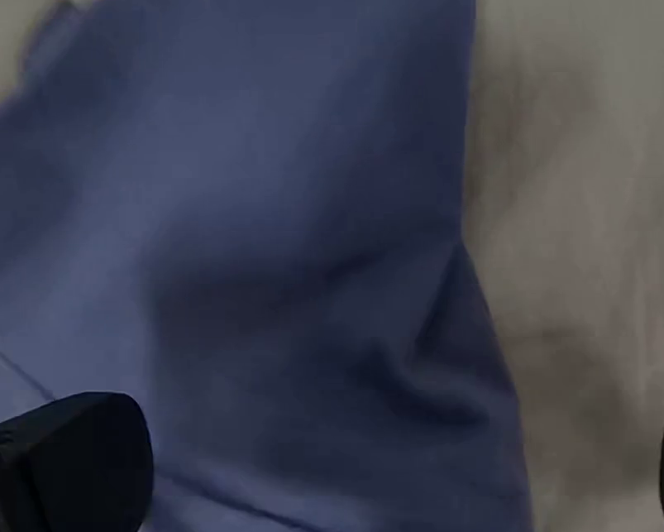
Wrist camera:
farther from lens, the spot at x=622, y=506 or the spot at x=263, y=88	spot at x=263, y=88
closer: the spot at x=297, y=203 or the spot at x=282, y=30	spot at x=282, y=30
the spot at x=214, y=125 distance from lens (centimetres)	18.0
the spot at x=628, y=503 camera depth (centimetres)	8.6
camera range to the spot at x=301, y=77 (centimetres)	14.7
